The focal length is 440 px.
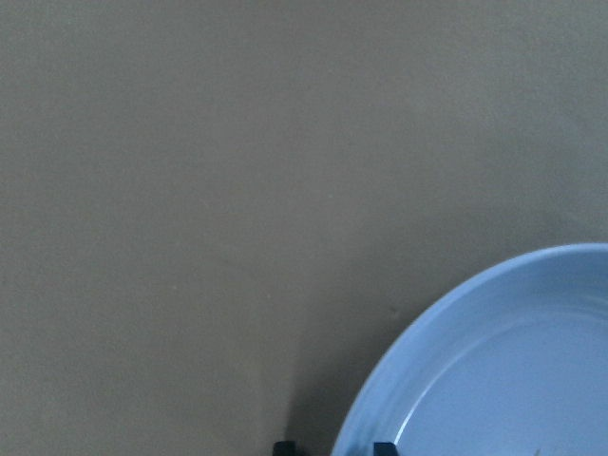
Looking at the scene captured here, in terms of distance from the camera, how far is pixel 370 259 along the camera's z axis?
16.7 cm

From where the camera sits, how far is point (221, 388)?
0.505ft

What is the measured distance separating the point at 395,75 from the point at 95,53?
4.43 inches

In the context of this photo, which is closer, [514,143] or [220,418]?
[220,418]

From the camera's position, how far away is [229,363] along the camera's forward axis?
0.15 metres

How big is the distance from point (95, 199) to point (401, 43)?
0.13 metres

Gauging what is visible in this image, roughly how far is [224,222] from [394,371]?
81mm

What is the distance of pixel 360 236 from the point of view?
6.57 inches

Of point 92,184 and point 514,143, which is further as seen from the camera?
point 514,143

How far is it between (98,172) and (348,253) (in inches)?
3.69

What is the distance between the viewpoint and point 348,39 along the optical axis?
0.570 ft

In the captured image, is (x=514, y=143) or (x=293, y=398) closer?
(x=293, y=398)

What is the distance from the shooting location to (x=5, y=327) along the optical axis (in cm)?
14.5

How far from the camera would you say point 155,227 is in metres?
0.16

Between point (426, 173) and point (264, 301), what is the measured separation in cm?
8.0

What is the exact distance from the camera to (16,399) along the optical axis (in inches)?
5.65

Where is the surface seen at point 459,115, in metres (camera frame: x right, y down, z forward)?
(0.062, -0.046, 0.178)

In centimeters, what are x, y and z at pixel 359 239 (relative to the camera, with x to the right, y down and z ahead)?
(2.1, 0.4, 16.7)

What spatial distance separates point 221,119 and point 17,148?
70mm

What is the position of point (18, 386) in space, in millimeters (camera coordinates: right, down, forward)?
(-94, 51, 144)

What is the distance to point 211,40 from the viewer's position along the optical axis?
0.17m
